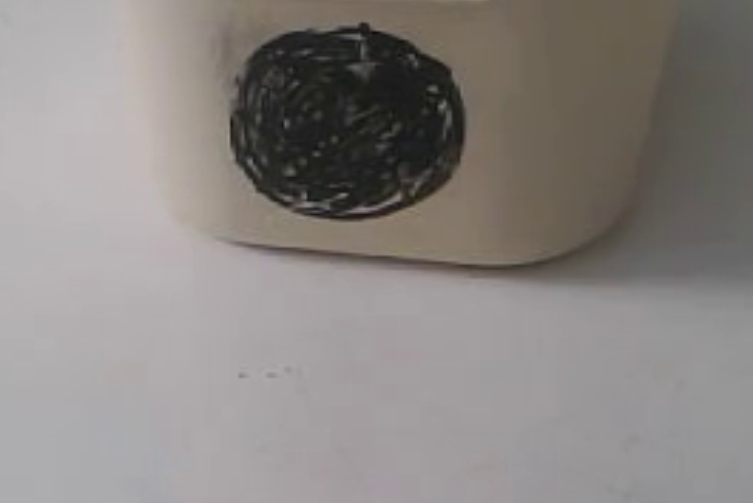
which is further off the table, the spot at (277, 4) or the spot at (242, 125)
The spot at (277, 4)

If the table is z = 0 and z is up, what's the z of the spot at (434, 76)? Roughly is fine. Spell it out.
Seven centimetres

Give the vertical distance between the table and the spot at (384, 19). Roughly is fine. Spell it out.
Nine centimetres

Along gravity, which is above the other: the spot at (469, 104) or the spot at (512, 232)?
The spot at (469, 104)

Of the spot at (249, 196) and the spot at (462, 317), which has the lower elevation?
The spot at (462, 317)

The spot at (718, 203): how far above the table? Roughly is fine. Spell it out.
Zero centimetres

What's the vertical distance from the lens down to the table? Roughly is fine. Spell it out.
Twenty-five centimetres

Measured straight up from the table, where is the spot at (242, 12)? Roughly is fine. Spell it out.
Eight centimetres

